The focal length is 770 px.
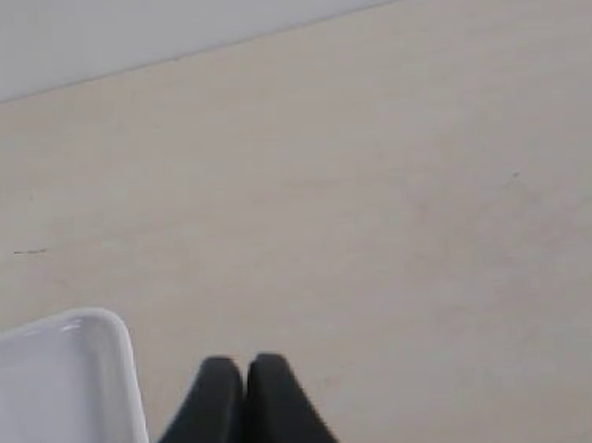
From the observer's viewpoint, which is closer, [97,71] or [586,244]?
[586,244]

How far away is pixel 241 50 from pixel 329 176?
22.3 centimetres

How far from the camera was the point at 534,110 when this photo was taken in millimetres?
493

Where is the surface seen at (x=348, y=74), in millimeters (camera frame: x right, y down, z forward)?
(39, -111, 581)

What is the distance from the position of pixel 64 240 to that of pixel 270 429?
401mm

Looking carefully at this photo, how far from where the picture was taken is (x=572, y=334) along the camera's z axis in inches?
13.57

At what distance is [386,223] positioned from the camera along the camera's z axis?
0.428 metres

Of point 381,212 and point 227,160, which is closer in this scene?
point 381,212

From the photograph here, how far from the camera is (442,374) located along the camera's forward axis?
33.8cm

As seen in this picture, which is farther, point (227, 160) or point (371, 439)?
point (227, 160)

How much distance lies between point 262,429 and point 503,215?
0.343 m

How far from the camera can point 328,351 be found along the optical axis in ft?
1.177

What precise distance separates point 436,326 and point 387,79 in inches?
9.94

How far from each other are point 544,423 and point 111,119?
40.1 centimetres

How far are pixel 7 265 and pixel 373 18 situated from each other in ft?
1.207

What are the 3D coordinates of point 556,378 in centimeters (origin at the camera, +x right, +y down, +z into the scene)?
(10.6, 6.4, 32.7)

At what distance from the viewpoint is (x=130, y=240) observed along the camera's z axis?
0.457 metres

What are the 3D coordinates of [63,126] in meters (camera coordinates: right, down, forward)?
(-0.183, -0.075, 0.597)

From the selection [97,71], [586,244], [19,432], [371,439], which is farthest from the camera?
[97,71]

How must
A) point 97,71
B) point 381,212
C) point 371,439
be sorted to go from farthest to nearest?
point 97,71, point 381,212, point 371,439

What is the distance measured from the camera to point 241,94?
58.5cm

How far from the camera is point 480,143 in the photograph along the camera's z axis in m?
0.475

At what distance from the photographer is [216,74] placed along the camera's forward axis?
62.4 cm
